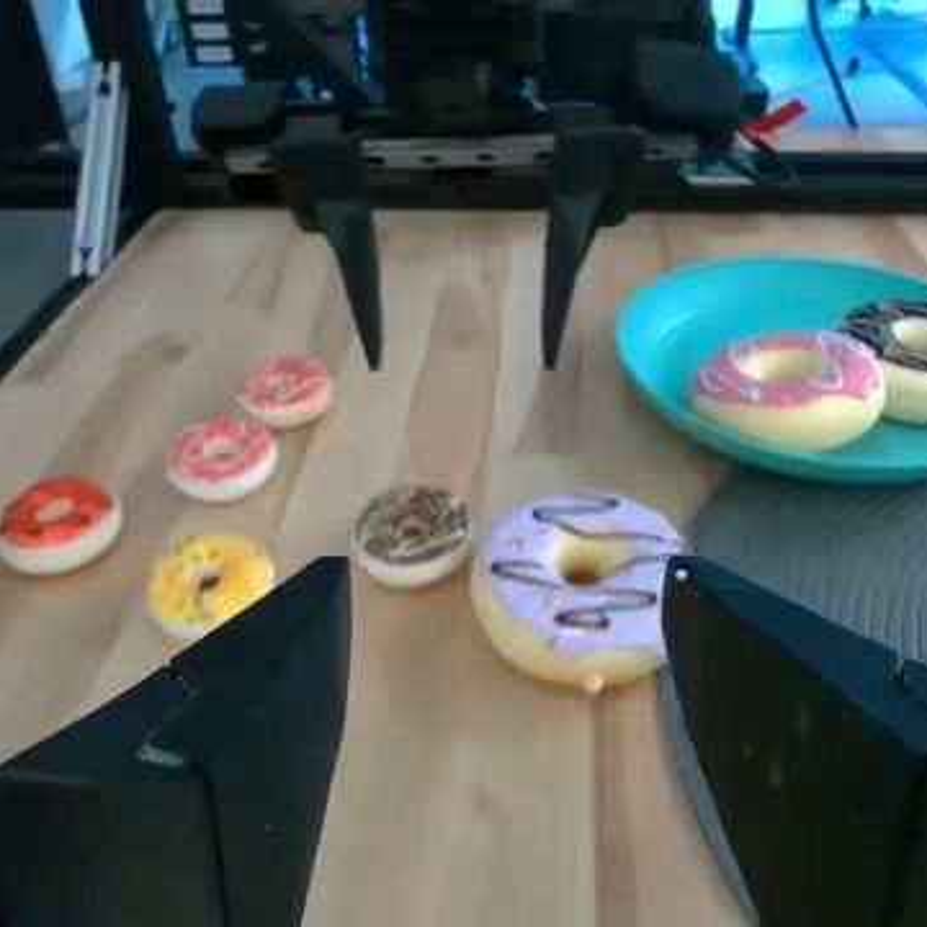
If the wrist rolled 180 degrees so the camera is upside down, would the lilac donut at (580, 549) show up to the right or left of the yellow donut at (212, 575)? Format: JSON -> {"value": "left"}
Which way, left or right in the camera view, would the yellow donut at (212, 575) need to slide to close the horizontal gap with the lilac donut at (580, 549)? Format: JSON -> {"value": "right"}
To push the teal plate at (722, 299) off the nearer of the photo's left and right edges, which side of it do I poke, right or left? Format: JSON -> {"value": "left"}
